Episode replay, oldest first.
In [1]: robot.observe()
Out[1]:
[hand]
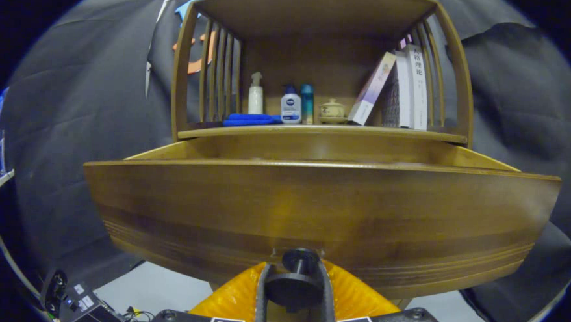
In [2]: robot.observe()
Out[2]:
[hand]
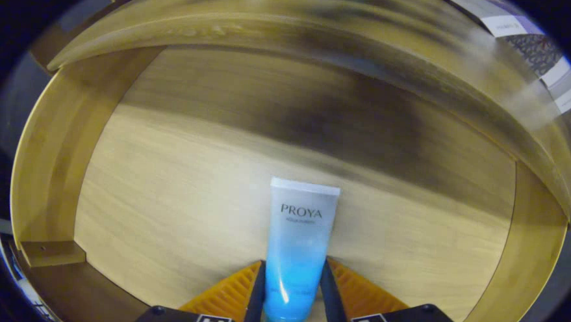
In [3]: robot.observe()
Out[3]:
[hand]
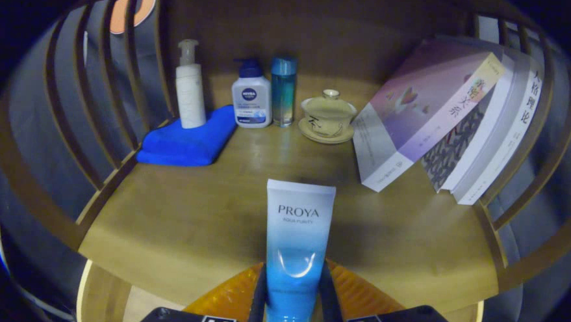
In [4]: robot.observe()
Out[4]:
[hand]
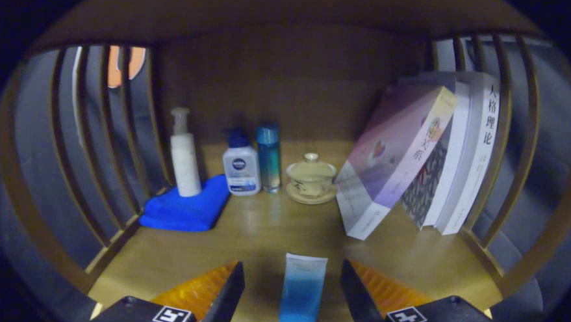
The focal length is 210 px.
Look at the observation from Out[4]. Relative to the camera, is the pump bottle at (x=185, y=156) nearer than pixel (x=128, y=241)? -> no
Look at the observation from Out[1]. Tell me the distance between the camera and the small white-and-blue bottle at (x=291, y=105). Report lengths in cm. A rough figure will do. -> 59 cm
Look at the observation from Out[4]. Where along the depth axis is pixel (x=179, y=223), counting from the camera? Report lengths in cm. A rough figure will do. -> 23 cm
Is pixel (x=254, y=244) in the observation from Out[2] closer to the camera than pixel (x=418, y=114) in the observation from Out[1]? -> yes
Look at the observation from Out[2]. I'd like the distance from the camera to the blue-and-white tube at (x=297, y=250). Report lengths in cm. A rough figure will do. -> 11 cm
